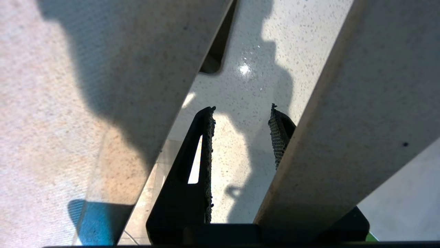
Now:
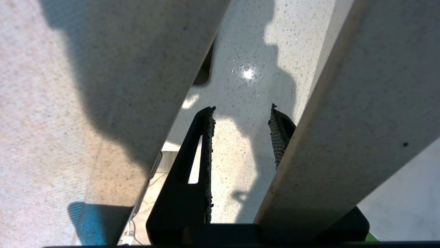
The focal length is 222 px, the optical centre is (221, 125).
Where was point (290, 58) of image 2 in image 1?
[288, 56]
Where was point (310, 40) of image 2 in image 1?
[307, 39]
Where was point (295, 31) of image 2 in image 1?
[293, 29]
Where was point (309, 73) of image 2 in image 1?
[307, 71]
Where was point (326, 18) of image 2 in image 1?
[324, 19]
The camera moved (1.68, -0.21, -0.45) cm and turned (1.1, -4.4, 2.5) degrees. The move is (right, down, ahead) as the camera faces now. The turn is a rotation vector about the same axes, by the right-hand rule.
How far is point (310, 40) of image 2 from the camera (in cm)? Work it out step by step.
Same point in image 1: (307, 39)
Lens distortion: small
Corrected for the turn = (307, 39) rotated by (-1.1, 4.4, -2.5) degrees = (323, 37)
Shift in x = 323 − 310 = 13 px
Pixels from centre = 323 − 221 = 102 px
Depth = (focal length × move right − pixels from centre × move ahead) / shift = (222 × 1.68 − 102 × (-0.45)) / 13 = (372.96 − (-45.9)) / 13 = 418.86 / 13 = 32.2 cm
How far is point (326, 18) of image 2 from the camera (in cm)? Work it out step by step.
Same point in image 1: (324, 19)
Lens distortion: small
Corrected for the turn = (324, 19) rotated by (-1.1, 4.4, -2.5) degrees = (340, 15)
Shift in x = 340 − 326 = 14 px
Pixels from centre = 340 − 221 = 119 px
Depth = (focal length × move right − pixels from centre × move ahead) / shift = (222 × 1.68 − 119 × (-0.45)) / 14 = (372.96 − (-53.55)) / 14 = 426.51 / 14 = 30.5 cm
